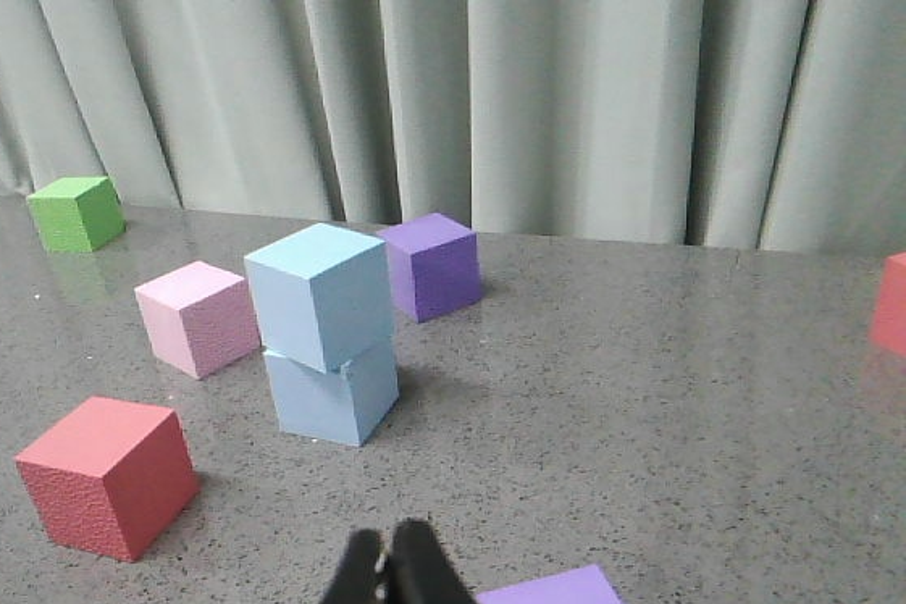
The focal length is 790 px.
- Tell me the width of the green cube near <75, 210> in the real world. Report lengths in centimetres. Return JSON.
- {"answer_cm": 8.7}
